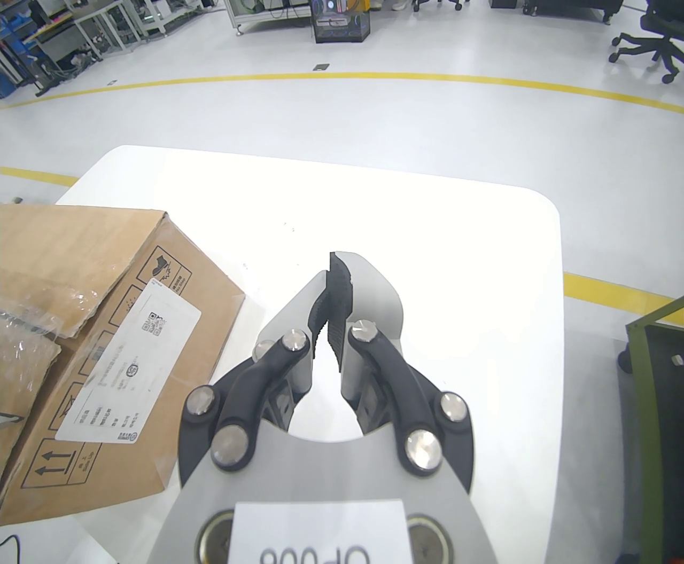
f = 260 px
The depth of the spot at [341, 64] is 201.5 centimetres.
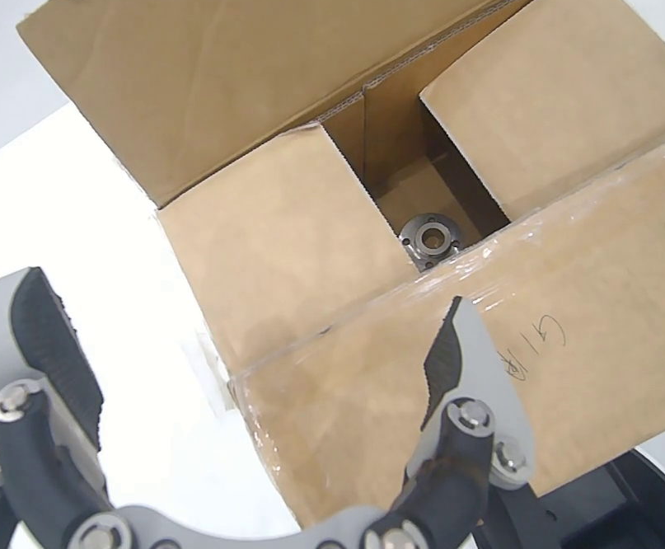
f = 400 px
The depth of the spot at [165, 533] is 5.7 centimetres.
